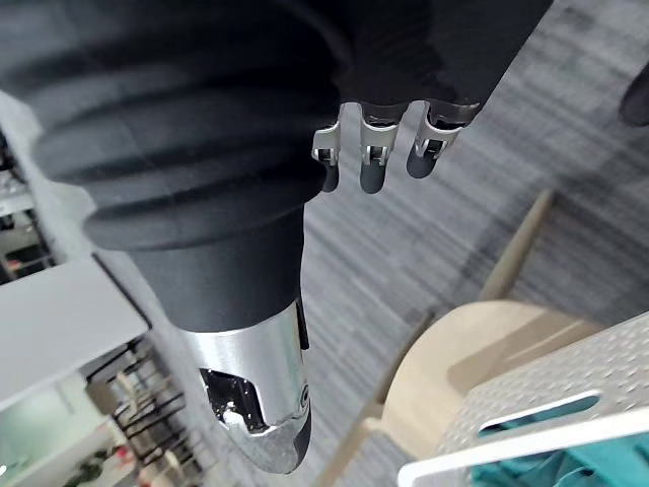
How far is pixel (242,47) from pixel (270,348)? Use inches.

2.5 in

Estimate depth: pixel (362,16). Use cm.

6.2 cm

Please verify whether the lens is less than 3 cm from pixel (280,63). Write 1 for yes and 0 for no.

0

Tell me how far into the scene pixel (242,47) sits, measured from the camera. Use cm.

4.8 cm

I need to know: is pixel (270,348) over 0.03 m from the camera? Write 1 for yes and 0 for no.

1

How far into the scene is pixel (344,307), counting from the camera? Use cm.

111.7 cm

